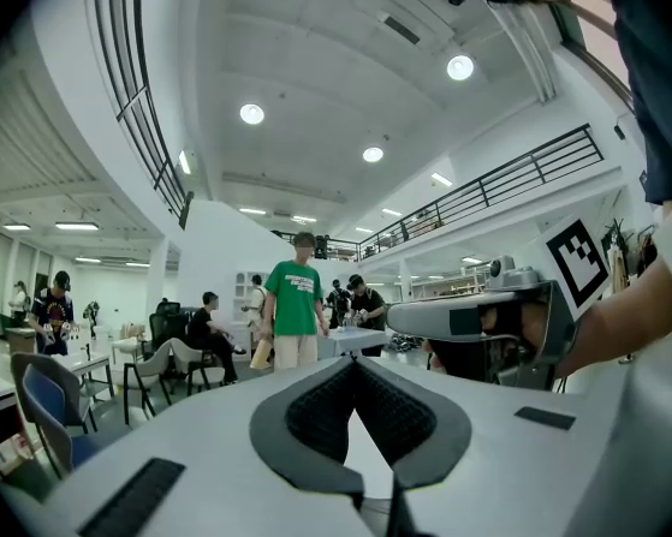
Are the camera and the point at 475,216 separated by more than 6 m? No
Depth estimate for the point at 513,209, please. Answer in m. 2.80 m
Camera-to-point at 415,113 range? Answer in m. 3.99 m
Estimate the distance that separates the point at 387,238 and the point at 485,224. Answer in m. 3.57 m
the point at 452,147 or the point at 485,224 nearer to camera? The point at 485,224
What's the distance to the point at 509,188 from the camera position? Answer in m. 2.99 m
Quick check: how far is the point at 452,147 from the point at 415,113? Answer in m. 1.59 m
